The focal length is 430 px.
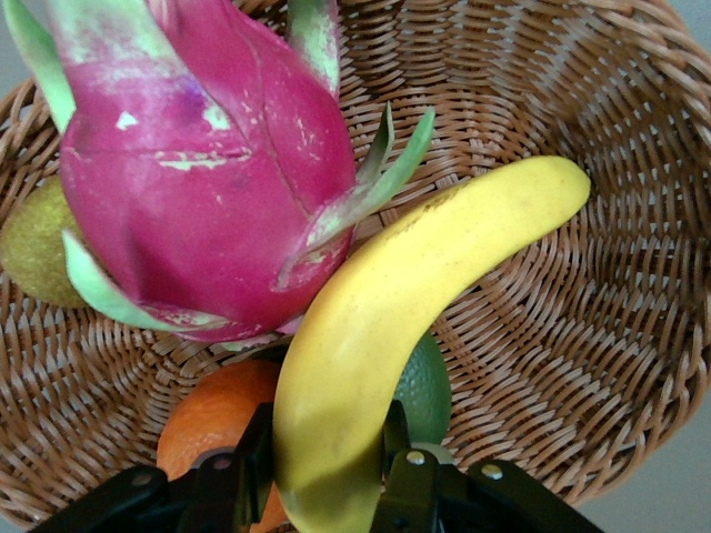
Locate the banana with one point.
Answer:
(390,321)

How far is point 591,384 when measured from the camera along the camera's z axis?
190 mm

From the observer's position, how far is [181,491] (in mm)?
110

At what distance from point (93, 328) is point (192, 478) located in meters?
0.156

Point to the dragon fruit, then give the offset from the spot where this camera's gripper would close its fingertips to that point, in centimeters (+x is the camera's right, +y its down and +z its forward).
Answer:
(200, 190), offset (-2.9, -8.0, -5.5)

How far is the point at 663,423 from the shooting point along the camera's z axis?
167 millimetres

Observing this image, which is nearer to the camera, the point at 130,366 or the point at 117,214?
the point at 117,214

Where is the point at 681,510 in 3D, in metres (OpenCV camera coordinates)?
(0.180, 0.135, 0.238)

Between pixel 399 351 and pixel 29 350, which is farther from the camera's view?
pixel 29 350

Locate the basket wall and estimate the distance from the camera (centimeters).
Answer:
(622, 333), 18.7 centimeters

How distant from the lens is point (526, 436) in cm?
19.7

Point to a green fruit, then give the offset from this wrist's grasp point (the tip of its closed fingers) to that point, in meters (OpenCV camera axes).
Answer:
[429,389], offset (0.039, -0.013, 0.004)

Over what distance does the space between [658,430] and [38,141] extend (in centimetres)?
27.2

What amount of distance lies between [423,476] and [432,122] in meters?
0.098

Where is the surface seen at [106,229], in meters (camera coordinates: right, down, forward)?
(-0.066, -0.010, 0.111)

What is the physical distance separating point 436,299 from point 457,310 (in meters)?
0.084

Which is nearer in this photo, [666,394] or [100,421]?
[666,394]

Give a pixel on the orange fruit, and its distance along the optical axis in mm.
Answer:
(212, 423), 167 mm

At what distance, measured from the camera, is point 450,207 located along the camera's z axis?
14.6cm

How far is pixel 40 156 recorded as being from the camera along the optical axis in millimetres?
177

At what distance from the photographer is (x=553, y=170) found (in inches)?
6.41

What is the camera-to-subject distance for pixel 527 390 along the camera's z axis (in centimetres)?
21.0
